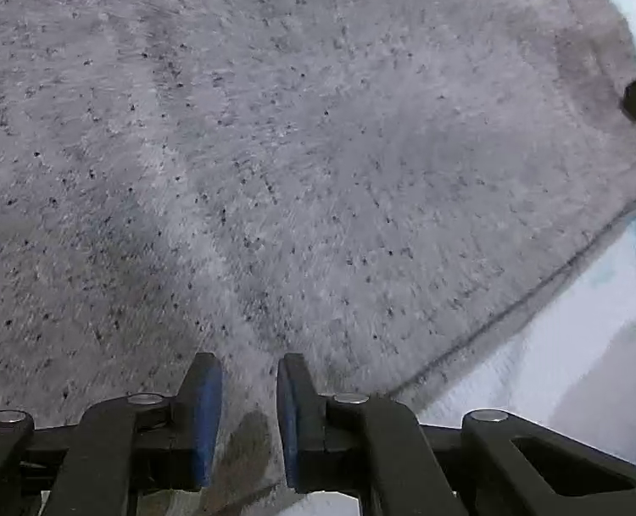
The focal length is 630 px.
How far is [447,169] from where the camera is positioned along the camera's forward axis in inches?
8.47

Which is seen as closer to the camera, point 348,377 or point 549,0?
point 348,377

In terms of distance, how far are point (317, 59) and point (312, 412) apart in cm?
13.5

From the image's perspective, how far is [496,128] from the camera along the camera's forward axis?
23.5 cm

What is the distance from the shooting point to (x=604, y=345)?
22.6cm

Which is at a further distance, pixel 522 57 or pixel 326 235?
pixel 522 57

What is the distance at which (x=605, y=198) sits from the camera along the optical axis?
25.3 cm

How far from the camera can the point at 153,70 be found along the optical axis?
0.17 metres

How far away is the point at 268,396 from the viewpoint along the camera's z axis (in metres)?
0.16

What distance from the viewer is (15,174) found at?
0.14 m

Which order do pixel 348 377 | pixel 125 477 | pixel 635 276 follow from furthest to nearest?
pixel 635 276
pixel 348 377
pixel 125 477

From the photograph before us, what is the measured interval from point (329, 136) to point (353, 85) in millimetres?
25

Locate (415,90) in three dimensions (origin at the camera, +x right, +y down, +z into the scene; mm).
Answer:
(36, -60, 222)

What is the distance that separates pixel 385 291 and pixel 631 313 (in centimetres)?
12.4

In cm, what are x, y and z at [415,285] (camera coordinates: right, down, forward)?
(3.0, 0.8, 19.3)

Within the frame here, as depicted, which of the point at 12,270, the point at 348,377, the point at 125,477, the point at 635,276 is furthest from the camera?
the point at 635,276

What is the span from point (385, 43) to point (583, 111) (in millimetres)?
110

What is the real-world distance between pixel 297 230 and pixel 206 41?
66 millimetres

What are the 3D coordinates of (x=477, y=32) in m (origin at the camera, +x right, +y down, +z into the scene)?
(0.070, -0.095, 0.252)

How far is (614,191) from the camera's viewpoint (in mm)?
258

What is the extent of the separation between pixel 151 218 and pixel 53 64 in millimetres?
53

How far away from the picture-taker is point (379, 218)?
195mm

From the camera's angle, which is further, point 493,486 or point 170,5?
point 170,5
